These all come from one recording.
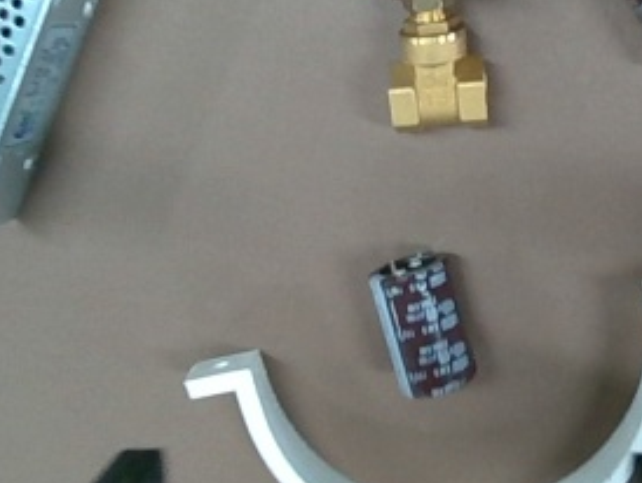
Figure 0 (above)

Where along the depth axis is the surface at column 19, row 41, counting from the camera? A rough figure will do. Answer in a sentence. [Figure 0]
The range from the camera to the surface at column 19, row 41 is 32 centimeters.
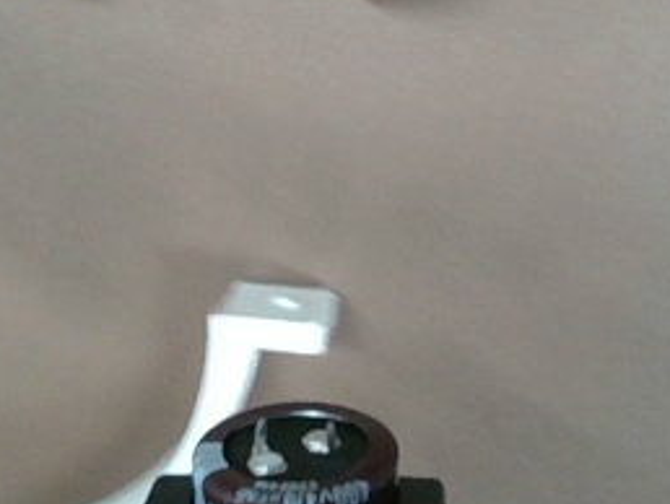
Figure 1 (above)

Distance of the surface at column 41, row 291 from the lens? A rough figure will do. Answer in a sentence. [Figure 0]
The range from the camera to the surface at column 41, row 291 is 38 centimeters.
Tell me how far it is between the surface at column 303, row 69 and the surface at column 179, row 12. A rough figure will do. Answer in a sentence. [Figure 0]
The real-world distance between the surface at column 303, row 69 and the surface at column 179, row 12 is approximately 5 centimeters.
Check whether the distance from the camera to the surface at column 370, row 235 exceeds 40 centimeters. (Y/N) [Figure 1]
N
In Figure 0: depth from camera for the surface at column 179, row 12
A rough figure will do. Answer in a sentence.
The surface at column 179, row 12 is at a depth of 34 centimeters.
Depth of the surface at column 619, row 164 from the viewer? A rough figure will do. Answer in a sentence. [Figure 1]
The surface at column 619, row 164 appears at a camera distance of 24 centimeters.
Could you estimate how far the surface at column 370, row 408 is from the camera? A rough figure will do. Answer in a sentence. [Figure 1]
The depth at the surface at column 370, row 408 is 27 centimeters.
